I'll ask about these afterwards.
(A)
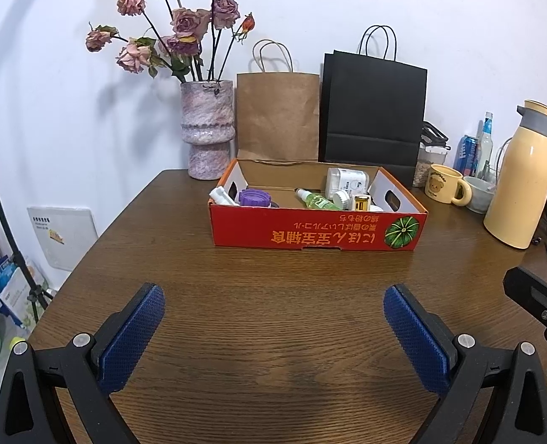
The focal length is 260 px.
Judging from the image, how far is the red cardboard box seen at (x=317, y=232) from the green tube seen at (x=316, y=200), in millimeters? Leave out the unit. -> 112
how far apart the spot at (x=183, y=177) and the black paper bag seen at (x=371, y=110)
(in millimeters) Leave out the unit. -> 488
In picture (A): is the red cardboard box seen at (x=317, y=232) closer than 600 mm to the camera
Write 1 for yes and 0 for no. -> 1
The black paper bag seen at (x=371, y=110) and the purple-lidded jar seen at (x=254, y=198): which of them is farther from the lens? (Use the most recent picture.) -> black paper bag
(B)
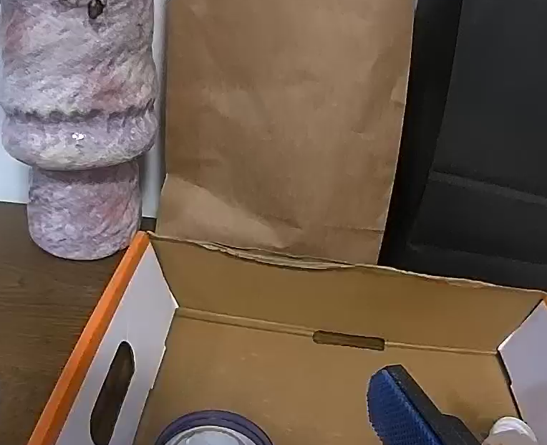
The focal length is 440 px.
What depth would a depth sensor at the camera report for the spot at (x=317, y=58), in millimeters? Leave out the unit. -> 328
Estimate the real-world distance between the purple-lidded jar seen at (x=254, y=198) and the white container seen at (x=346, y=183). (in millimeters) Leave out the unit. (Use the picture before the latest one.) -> 198
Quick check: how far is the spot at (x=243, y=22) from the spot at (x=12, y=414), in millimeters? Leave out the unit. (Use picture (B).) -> 323
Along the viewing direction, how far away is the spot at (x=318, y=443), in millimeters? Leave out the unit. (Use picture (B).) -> 243
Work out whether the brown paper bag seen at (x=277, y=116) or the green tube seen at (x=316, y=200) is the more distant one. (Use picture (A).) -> brown paper bag
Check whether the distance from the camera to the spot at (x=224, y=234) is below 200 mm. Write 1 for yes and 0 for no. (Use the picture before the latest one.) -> 0
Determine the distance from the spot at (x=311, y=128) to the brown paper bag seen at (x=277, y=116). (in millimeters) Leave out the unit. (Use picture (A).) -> 86
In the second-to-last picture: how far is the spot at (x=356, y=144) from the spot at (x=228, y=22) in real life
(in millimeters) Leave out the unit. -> 391
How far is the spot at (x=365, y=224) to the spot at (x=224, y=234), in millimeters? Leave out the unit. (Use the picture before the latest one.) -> 201
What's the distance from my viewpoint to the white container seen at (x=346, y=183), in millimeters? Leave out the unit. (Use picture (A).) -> 500
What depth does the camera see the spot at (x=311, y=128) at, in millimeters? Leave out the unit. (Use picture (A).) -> 590
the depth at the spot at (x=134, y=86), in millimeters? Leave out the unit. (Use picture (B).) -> 300
